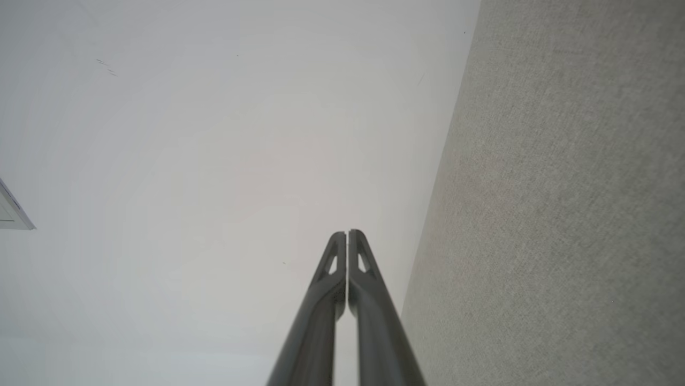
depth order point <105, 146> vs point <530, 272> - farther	point <105, 146>
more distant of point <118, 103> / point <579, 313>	point <118, 103>
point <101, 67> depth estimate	45.9 centimeters
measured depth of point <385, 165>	57.8 centimeters
